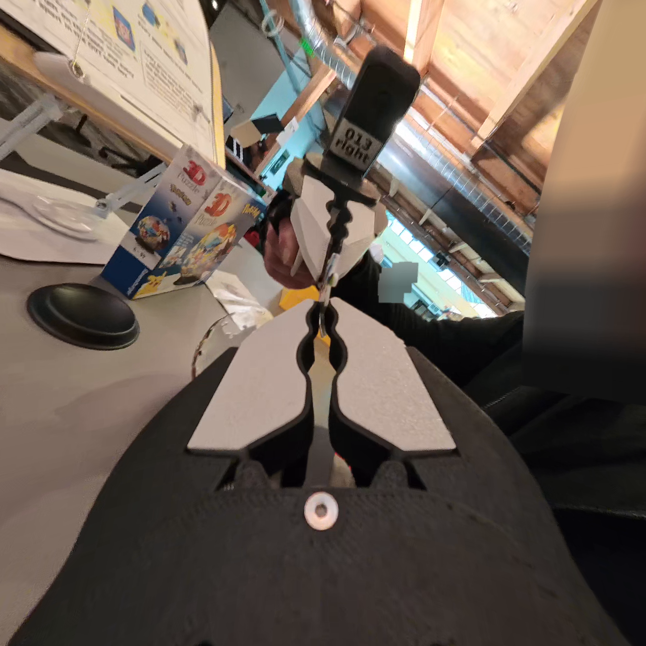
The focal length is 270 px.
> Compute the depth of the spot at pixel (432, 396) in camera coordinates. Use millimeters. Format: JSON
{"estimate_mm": 76}
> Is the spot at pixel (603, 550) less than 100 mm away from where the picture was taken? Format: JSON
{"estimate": false}
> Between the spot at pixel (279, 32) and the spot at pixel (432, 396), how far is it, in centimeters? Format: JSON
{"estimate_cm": 630}
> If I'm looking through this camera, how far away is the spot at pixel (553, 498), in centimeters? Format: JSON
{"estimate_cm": 20}
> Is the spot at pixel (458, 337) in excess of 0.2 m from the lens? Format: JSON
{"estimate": true}
